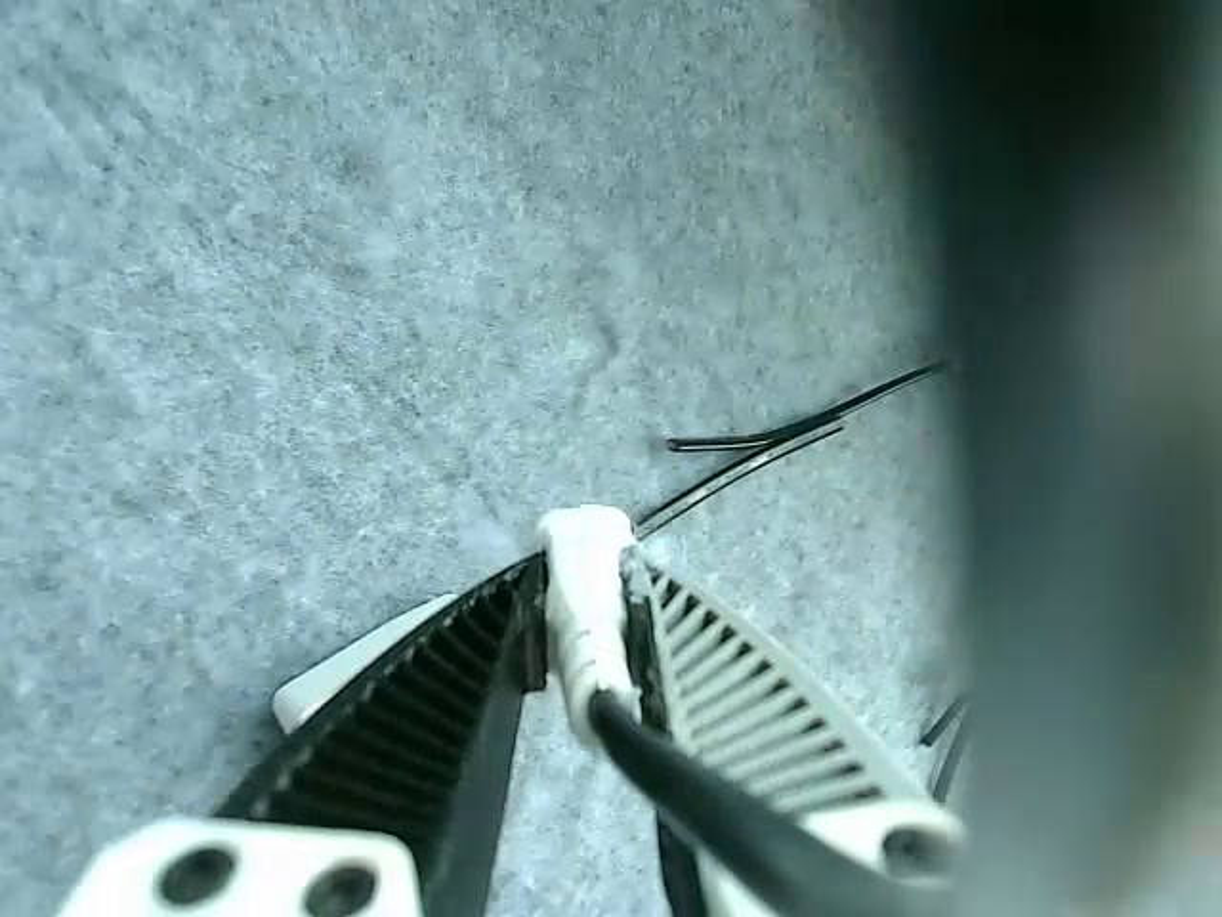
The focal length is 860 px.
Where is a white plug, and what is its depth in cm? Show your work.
Pixel: (587, 539)
Endpoints: (549, 629), (625, 622)
Apparent span = √((625 - 549)² + (629 - 622)²) = 76 px
Physical span ≈ 1.1 cm
Distance from the camera = focal length · physical span / apparent span = 860 · 1.1 / 76 = 12.4 cm
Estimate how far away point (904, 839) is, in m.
0.08
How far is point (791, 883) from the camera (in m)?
0.07
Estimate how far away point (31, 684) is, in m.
0.17
